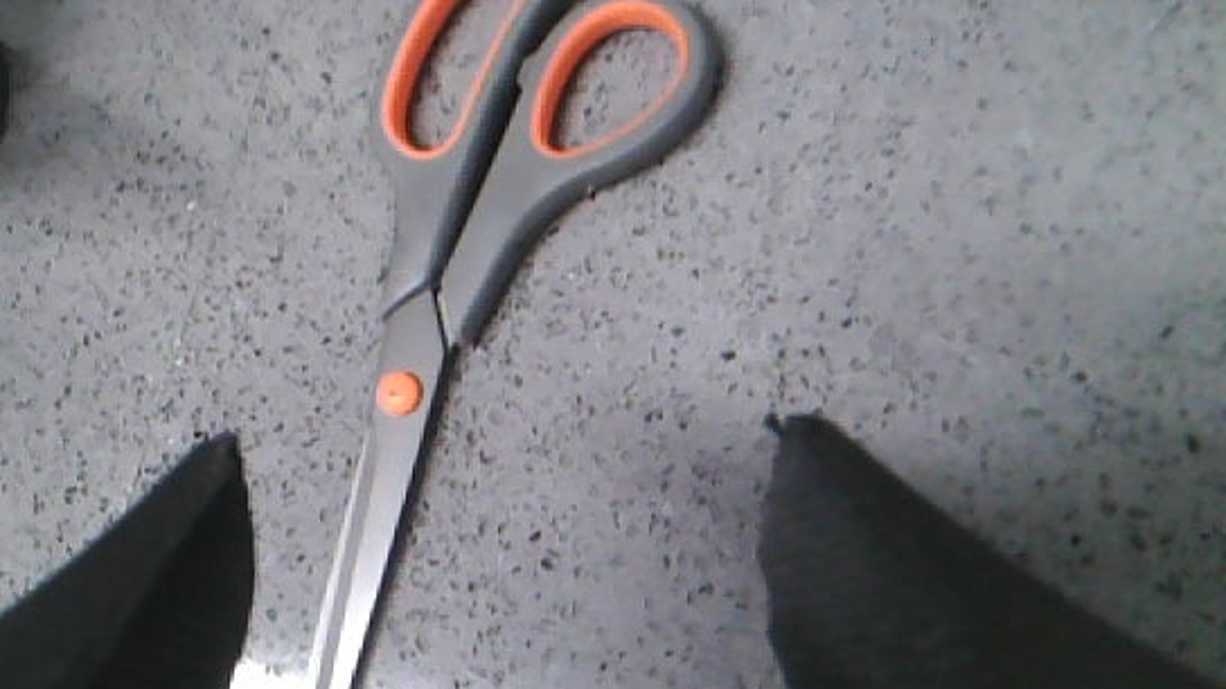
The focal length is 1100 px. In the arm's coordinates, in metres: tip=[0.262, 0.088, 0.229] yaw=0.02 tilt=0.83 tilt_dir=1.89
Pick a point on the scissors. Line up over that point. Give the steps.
Scissors: pixel (476, 194)
Going straight down, the gripper lands at: (698, 598)
Offset right in the picture ~ -0.041 m
Offset up in the picture ~ 0.090 m
Picture right, in the arm's axes = (cos(yaw), sin(yaw)) = (cos(0.02), sin(0.02)) = (1.000, 0.020)
Picture up, in the arm's axes = (-sin(yaw), cos(yaw)) = (-0.020, 1.000)
Move = offset right * picture right + offset up * picture up = -0.041 * (1.000, 0.020) + 0.090 * (-0.020, 1.000) = (-0.043, 0.089) m
New position = tip + move = (0.262, 0.088) + (-0.043, 0.089) = (0.219, 0.177) m
Length of the move = sqrt((-0.043)**2 + 0.089**2) = 0.099 m
Lined up before the move (within 0.02 m)? 0.099 >= 0.02, so no
